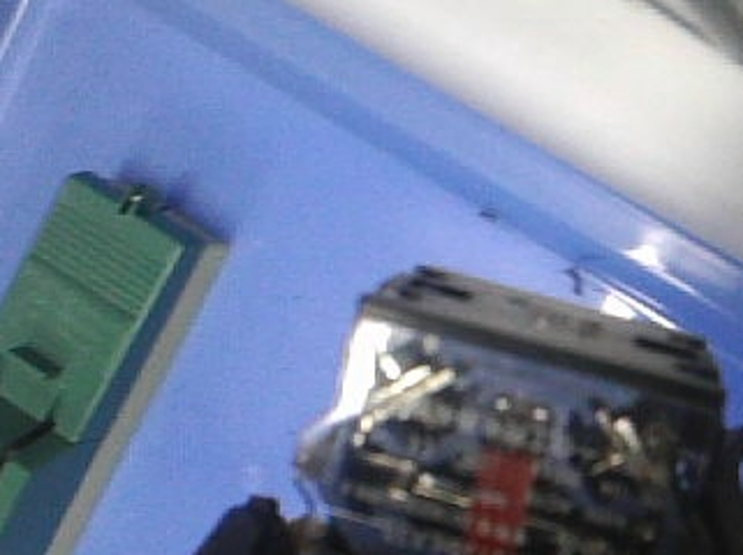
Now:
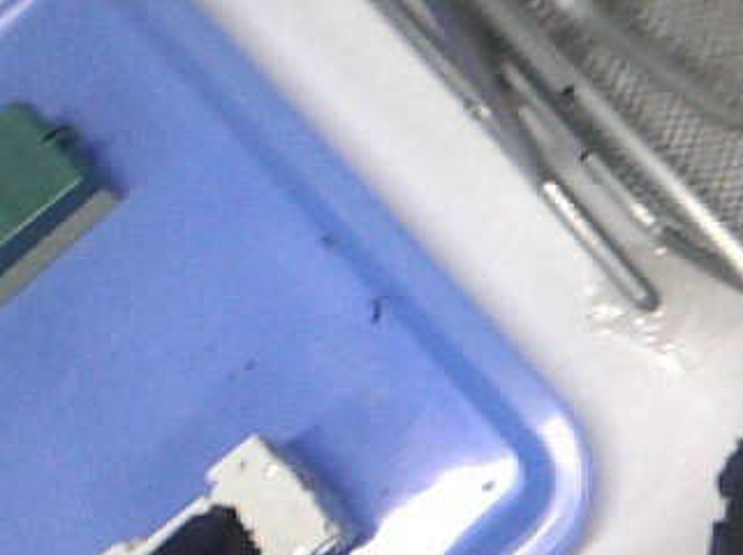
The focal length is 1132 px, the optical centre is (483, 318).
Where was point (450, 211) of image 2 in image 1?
[626, 126]
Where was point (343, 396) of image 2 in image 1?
hidden
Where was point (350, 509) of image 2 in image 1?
hidden
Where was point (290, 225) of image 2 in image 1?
[439, 209]
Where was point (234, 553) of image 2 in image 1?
on the gripper
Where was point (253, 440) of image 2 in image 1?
hidden
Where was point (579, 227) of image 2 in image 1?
out of view
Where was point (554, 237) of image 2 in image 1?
out of view
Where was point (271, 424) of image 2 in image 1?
hidden
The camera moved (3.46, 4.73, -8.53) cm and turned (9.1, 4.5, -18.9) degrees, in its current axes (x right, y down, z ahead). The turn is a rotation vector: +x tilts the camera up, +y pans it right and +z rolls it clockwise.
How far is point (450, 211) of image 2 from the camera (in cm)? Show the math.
In image 1: (626, 126)
Lens distortion: small
Corrected for the turn = (626, 126) rotated by (-9.1, -4.5, 18.9) degrees = (561, 346)
Shift in y = 346 − 211 = 135 px
Pixels from centre = 346 − 318 = 28 px
Depth = (focal length × move down − pixels from centre × move ahead) / shift = (1132 × 4.73 − 28 × (-8.53)) / 135 = (5354.36 − (-238.84)) / 135 = 5593.2 / 135 = 41.4 cm
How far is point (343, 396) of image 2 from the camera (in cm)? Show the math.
In image 1: hidden, so can't triangulate
Estimated depth ≈ 40.3 cm
